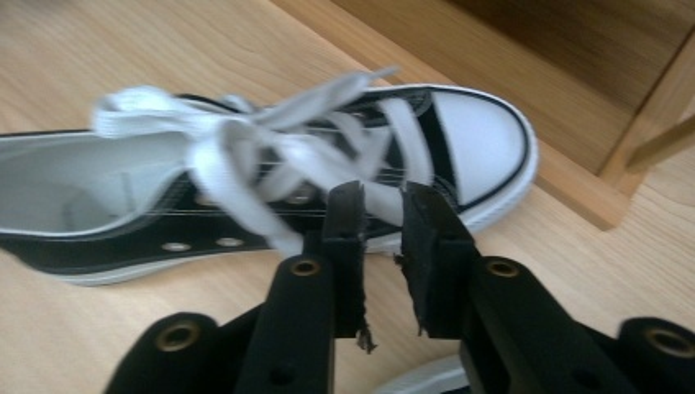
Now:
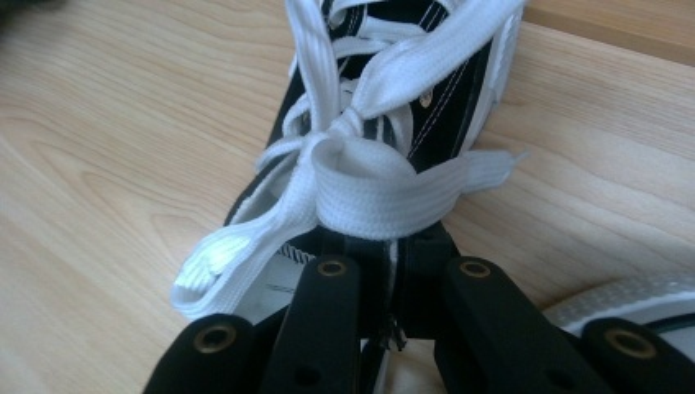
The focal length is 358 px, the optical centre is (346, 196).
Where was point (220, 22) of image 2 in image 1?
[222, 51]
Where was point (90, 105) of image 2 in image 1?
[69, 80]
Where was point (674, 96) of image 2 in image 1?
[550, 221]
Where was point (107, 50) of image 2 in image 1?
[105, 36]
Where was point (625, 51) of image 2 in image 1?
hidden
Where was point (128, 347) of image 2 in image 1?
[25, 324]
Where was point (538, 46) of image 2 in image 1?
hidden
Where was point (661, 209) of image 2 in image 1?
hidden
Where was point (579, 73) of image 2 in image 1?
hidden
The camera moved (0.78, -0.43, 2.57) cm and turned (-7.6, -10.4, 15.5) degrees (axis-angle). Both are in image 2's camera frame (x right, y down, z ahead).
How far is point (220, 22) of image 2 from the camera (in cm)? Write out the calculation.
Same point in image 1: (222, 51)
Lens distortion: small
Without the rotation = (222, 51) rotated by (7.6, 10.4, -15.5) degrees = (246, 34)
Shift in x = 246 - 220 = 26 px
Pixels from centre = 246 - 346 = -100 px
Depth = (focal length * move right - pixels from centre * move ahead) / shift = (358 * 0.78 - (-100) * 2.57) / 26 = (279.24 - (-257)) / 26 = 536.24 / 26 = 20.6 cm
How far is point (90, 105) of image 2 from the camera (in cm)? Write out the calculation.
Same point in image 1: (69, 80)
Lens distortion: small
Without the rotation = (69, 80) rotated by (7.6, 10.4, -15.5) degrees = (129, 108)
Shift in x = 129 - 90 = 39 px
Pixels from centre = 129 - 346 = -217 px
Depth = (focal length * move right - pixels from centre * move ahead) / shift = (358 * 0.78 - (-217) * 2.57) / 39 = (279.24 - (-557.69)) / 39 = 836.93 / 39 = 21.5 cm
